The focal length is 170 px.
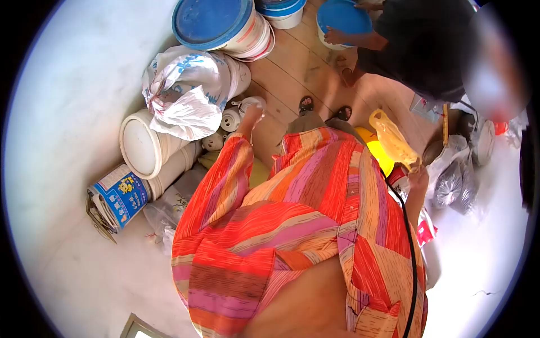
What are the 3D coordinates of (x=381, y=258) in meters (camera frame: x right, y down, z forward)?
(0.133, 0.105, 0.154)

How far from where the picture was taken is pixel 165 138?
26.56 inches

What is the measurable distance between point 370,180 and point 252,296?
0.260m

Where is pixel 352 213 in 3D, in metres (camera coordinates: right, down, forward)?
(0.104, 0.055, 0.195)

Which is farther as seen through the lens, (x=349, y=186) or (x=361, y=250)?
(x=349, y=186)

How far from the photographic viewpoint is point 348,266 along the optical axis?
0.140 m

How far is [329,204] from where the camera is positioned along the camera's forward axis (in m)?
0.197

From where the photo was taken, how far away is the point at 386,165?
3.096 feet

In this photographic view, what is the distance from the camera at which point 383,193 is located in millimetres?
230

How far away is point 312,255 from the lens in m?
0.144

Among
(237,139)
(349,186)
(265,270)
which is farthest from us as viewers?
(237,139)

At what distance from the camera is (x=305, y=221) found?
17.8 centimetres

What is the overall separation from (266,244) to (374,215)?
0.498ft

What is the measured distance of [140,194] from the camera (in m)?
0.744

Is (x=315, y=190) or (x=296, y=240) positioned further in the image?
(x=315, y=190)

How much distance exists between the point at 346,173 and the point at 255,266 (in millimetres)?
216

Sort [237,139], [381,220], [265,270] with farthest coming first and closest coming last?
[237,139]
[381,220]
[265,270]

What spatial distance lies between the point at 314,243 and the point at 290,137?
355 millimetres

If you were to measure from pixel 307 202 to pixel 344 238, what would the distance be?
2.41 inches

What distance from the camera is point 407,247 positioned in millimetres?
157

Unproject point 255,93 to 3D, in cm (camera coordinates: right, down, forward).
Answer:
(-10.7, -56.8, 120.1)

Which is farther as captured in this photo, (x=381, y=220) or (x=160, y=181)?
(x=160, y=181)

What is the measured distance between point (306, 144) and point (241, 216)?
0.971 feet
